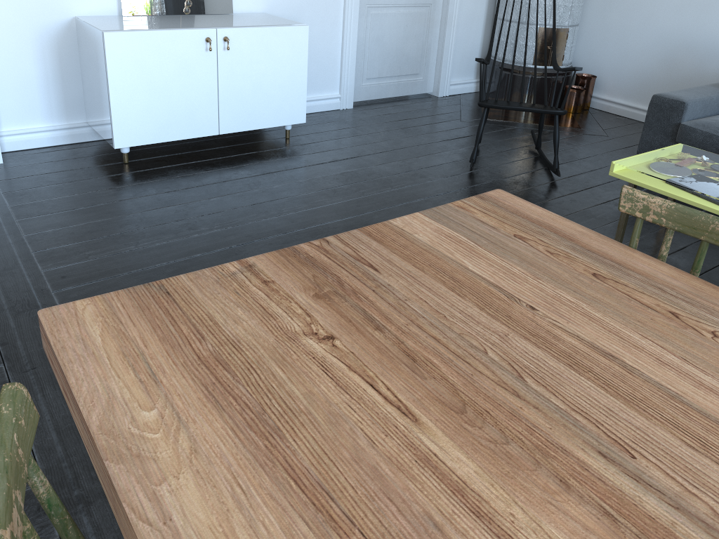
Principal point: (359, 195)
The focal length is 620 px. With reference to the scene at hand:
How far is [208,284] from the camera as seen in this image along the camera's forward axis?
1.02 m

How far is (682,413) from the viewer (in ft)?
2.64

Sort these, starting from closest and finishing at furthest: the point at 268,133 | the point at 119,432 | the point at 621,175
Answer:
1. the point at 119,432
2. the point at 621,175
3. the point at 268,133

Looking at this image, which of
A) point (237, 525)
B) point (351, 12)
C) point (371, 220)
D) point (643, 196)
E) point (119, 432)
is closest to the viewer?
point (237, 525)

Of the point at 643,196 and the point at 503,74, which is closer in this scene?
the point at 643,196

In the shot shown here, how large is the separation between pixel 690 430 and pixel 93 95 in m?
3.40

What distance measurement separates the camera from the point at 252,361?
0.84 m

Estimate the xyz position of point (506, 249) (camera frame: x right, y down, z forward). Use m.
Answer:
(0.29, 0.10, 1.20)

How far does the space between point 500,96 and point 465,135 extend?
1120mm

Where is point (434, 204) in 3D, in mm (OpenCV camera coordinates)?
(390, 45, 3197)

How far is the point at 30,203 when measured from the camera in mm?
2893

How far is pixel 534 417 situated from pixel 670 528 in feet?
0.60

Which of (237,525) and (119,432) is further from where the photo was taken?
(119,432)

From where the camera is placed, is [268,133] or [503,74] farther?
[503,74]

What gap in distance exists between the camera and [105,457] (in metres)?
0.67

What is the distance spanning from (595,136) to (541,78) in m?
0.81

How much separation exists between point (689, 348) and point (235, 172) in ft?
9.15

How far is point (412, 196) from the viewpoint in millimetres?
3273

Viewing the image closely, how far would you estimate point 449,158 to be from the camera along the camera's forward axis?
3893 millimetres

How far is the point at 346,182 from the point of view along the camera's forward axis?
3.41 metres

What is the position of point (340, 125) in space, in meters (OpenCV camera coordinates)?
(-0.14, -0.50, 4.39)

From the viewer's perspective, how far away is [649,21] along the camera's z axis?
4861 mm

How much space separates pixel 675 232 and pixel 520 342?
8.24ft
